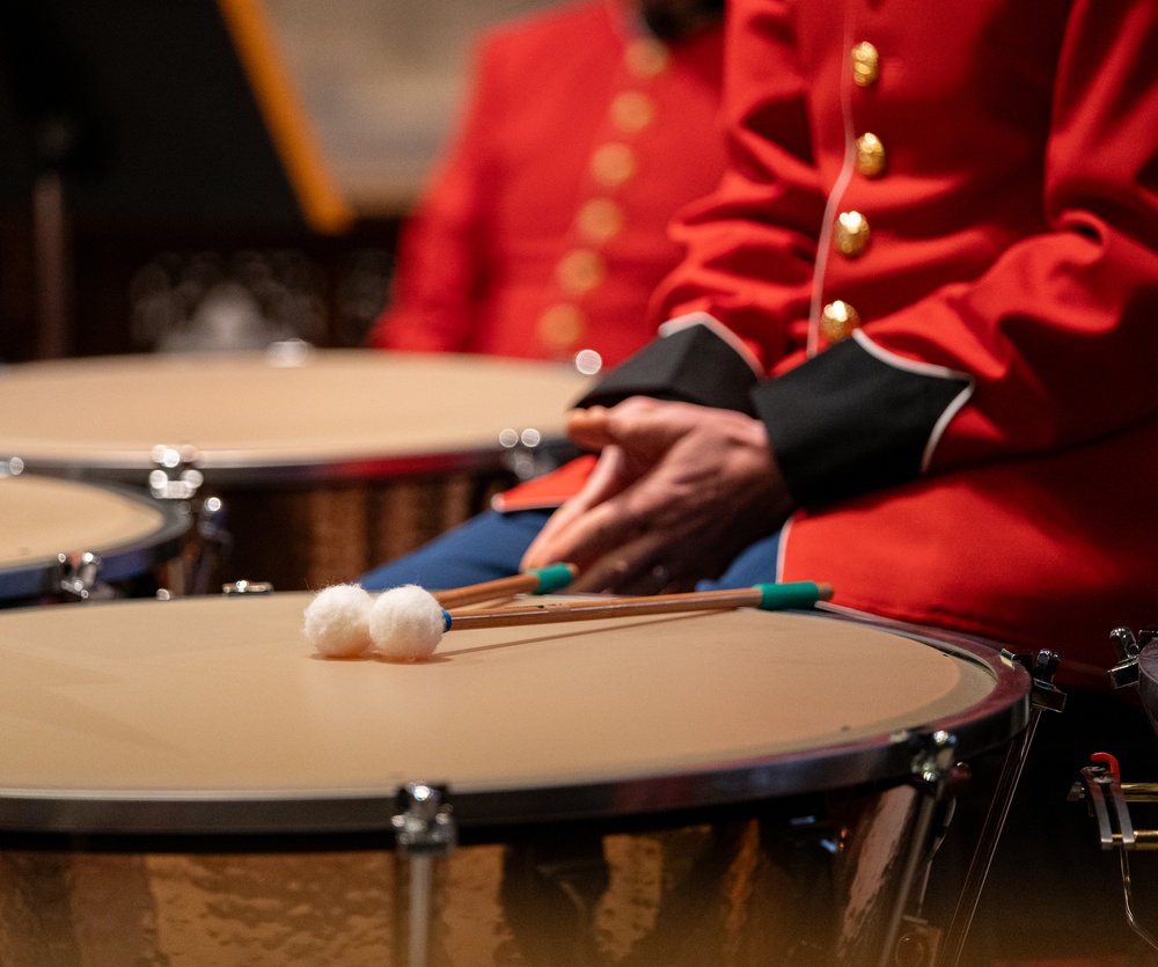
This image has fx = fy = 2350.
(1) Estimate how far the timpani mallet at column 429, row 620 lies from the black jacket cuff at column 851, row 423 in the physical scene.
(A) 1.2 ft
(B) 0.6 ft
(C) 0.4 ft
(D) 0.8 ft
Solution: A
(2) Depth to the black jacket cuff at column 851, row 423, please.
(A) 4.9 ft
(B) 1.7 ft
(C) 2.9 ft
Solution: A
(3) Does the width of the green mallet grip at column 791, row 594 exceed 0.1 ft?
(A) Yes
(B) No
Solution: B
(4) From where this photo was taken, how far away is the timpani mallet at column 429, row 620?
(A) 8.9 ft
(B) 4.0 ft
Solution: B
